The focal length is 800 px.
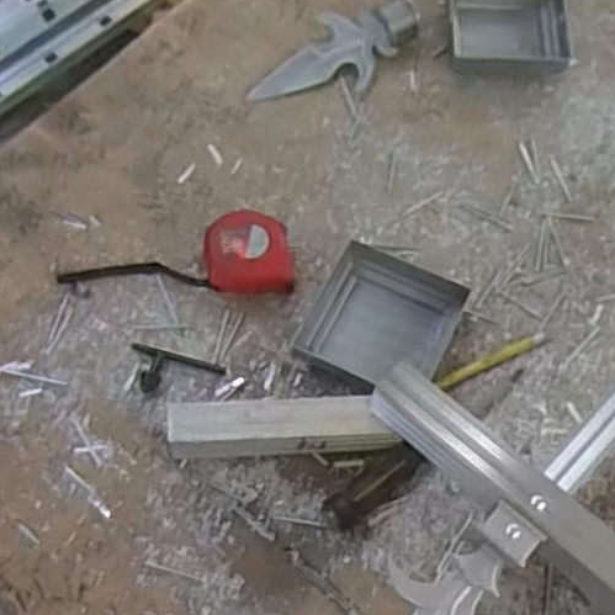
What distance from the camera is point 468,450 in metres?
0.52

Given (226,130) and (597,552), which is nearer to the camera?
(597,552)

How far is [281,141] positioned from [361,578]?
36.1 cm

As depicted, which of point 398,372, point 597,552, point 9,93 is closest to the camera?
point 597,552

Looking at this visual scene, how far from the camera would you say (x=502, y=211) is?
667 mm

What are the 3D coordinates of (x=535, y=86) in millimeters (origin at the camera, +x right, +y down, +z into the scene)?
(195, -187, 719)

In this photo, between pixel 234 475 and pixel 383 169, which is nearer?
pixel 234 475

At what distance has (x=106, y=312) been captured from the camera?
610 mm

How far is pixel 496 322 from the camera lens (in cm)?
62.9

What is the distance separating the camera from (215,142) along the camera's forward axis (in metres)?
0.69

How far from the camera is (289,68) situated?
0.72m

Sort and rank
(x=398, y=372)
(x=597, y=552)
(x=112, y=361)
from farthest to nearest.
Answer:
(x=112, y=361) > (x=398, y=372) > (x=597, y=552)

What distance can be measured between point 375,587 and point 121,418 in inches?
8.60

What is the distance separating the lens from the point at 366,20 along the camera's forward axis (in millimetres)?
728

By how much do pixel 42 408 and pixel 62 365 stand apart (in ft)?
0.12

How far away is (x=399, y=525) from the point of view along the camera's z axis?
22.04 inches

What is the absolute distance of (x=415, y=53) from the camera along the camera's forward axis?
2.370 feet

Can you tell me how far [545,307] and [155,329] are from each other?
0.30 meters

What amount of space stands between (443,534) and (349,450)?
8.8 cm

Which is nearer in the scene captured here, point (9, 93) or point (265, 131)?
point (265, 131)

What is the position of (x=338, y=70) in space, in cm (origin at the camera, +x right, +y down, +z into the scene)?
(2.6, -20.2, 71.3)

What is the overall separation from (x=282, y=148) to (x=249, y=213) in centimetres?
8.2

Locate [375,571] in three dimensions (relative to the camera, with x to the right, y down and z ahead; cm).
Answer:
(4.7, 18.3, 54.5)
